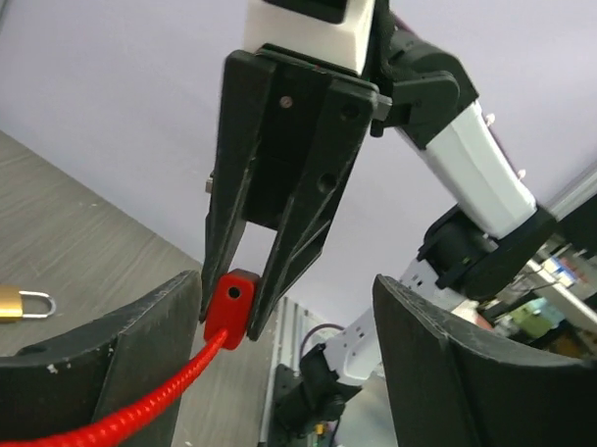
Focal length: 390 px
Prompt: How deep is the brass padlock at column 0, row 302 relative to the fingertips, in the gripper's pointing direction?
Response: 5.4 inches

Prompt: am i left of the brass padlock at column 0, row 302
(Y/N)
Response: N

